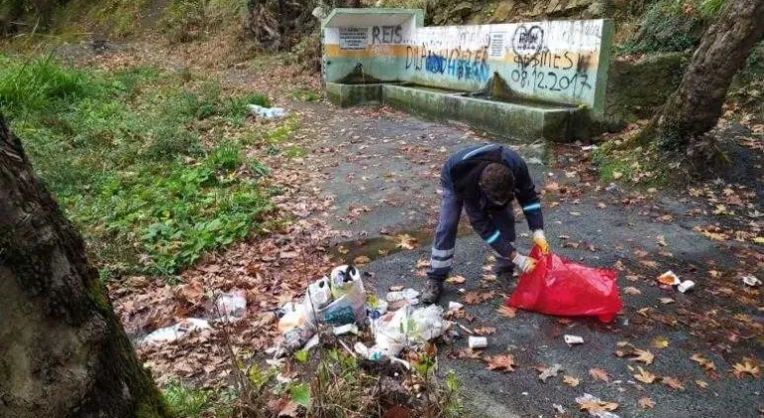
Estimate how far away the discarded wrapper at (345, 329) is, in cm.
402.0
